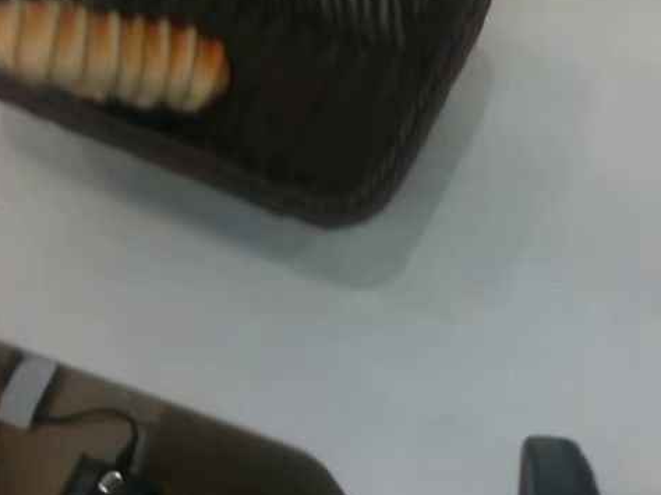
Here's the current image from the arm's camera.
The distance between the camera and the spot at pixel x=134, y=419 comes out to 1428 mm.
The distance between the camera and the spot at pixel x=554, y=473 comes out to 108 mm.
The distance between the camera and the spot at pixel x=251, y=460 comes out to 1364 mm.
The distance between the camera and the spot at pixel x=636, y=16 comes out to 572 mm.
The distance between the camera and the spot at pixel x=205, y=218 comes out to 552 mm.
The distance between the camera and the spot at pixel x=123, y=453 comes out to 1382 mm.
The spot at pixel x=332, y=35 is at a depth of 580 mm.
